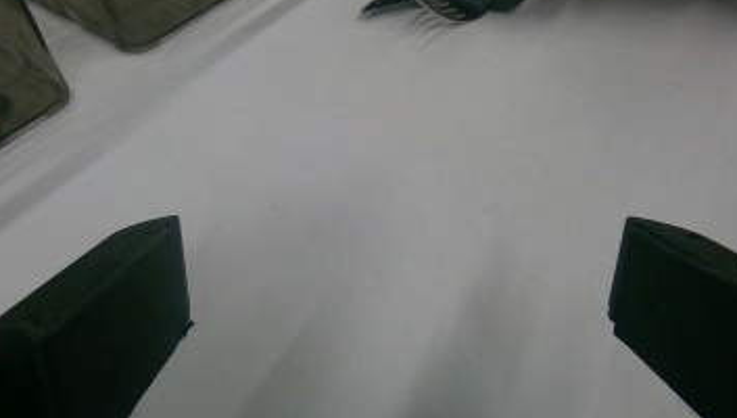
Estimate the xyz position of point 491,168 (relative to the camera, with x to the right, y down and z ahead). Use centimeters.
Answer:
(4.8, -1.6, 18.0)

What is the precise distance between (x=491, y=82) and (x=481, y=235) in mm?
87

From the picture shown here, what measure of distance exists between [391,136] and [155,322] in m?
0.128

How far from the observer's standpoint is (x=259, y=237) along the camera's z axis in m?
0.150

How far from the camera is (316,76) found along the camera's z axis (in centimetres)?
20.1

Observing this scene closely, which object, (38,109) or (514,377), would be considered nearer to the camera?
(514,377)

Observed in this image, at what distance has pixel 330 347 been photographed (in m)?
0.131

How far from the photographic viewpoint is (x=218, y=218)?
6.02 inches

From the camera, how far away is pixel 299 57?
0.682 feet

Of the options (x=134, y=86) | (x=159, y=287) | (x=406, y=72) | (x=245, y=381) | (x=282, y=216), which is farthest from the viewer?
(x=406, y=72)

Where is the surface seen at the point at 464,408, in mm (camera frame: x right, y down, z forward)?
(26, 55, 126)

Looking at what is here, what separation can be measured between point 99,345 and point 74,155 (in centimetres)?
12.8

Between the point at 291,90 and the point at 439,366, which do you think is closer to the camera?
the point at 439,366

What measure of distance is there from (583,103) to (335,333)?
157 mm

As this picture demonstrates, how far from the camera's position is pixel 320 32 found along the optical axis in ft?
0.725

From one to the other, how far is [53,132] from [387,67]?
14.0 centimetres

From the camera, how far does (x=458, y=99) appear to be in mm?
202

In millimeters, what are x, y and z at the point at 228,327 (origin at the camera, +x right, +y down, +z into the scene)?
(-41, 34, 132)

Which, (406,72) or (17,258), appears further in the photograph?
(406,72)

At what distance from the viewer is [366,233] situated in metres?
0.156

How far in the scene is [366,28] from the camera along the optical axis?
22.8 centimetres

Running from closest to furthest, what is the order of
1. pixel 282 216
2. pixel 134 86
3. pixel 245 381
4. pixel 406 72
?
pixel 245 381 → pixel 282 216 → pixel 134 86 → pixel 406 72

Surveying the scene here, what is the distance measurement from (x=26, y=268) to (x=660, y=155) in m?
0.240
